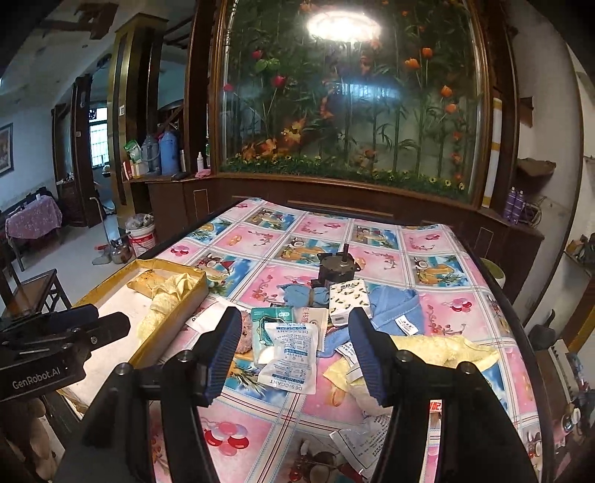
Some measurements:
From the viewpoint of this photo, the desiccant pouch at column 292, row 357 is 23.5 cm away.
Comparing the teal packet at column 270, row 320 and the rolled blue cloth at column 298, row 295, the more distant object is the rolled blue cloth.
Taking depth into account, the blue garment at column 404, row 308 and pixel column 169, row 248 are 51.8 cm apart.
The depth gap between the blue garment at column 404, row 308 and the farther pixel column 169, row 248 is 21.2 cm.
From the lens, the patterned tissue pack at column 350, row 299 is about 30.3 cm away.
